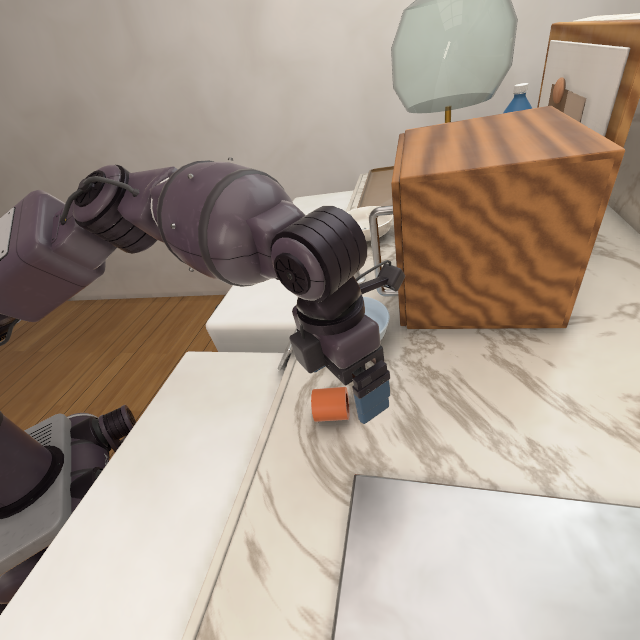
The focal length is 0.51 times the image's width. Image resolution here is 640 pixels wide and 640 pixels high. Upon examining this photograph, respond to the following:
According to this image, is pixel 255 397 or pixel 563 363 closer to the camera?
pixel 563 363

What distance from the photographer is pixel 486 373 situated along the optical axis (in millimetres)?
531

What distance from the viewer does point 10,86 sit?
198.5 centimetres

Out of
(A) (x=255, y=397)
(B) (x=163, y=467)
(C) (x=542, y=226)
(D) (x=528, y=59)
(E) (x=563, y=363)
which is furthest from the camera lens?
(D) (x=528, y=59)

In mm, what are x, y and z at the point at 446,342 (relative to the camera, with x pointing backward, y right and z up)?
(-599, 222, -39)

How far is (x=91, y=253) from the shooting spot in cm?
50.2

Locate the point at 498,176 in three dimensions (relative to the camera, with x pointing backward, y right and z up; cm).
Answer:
(-44.6, 23.3, 18.8)

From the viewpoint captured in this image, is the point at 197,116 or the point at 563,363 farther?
the point at 197,116

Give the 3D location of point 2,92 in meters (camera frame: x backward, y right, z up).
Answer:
(-2.018, -1.878, 1.346)

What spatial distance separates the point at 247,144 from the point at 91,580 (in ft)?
6.492

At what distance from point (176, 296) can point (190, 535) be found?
2598mm

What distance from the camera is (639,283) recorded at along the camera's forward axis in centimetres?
62.0

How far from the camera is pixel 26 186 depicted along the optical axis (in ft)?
7.935

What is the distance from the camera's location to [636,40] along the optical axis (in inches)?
20.11

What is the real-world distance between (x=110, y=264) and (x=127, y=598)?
283.9cm

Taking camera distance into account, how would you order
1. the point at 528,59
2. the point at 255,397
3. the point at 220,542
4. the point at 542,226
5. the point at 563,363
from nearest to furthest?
1. the point at 220,542
2. the point at 542,226
3. the point at 563,363
4. the point at 255,397
5. the point at 528,59

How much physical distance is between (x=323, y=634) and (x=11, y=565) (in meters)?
0.877

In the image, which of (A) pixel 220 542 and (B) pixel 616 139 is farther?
(B) pixel 616 139

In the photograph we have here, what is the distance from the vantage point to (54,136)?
2.128 m

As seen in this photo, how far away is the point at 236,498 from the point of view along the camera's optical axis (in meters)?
0.453

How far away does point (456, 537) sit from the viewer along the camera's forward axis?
36.1 centimetres

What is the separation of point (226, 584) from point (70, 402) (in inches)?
85.57

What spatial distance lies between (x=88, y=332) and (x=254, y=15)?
93.08 inches
